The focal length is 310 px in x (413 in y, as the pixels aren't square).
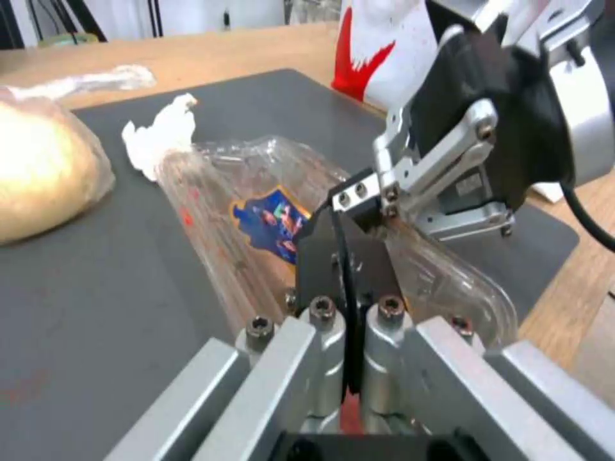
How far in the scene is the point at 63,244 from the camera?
19.5 cm

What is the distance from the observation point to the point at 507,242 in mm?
219

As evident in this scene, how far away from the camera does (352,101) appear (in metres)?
0.394

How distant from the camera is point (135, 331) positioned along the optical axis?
15.8cm

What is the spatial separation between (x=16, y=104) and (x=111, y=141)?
9.3 cm

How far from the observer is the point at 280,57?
527 mm

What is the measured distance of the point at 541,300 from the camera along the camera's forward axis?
186 millimetres

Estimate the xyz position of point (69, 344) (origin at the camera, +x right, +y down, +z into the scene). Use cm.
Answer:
(-11.6, 4.1, 15.1)

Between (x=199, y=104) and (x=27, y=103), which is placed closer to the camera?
(x=27, y=103)

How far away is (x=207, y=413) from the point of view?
0.233 ft

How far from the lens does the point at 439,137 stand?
118mm

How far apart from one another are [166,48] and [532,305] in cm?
57.3

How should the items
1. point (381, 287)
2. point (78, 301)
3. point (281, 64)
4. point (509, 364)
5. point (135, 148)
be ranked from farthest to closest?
point (281, 64), point (135, 148), point (78, 301), point (381, 287), point (509, 364)

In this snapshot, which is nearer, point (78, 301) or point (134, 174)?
point (78, 301)

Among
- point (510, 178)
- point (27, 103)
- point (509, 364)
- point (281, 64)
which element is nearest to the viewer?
point (509, 364)

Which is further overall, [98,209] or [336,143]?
[336,143]

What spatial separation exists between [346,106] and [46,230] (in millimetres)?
302

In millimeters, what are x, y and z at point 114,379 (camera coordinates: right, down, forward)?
(-87, 50, 140)

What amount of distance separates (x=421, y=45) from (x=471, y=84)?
209 mm

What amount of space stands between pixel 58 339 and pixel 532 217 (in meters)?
0.316

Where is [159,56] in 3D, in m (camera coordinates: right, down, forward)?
(-0.234, -0.211, 0.496)

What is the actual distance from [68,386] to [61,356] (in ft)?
0.051

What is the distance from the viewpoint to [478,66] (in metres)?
0.104
